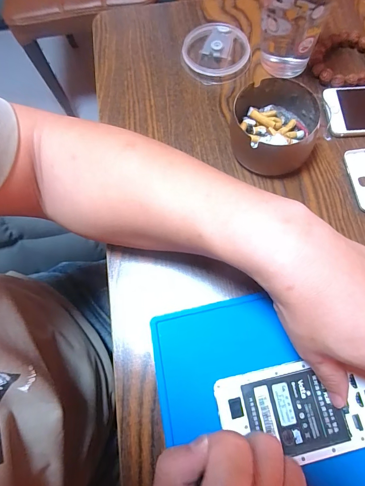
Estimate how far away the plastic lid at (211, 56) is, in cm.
37.6
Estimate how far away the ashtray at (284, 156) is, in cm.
31.8
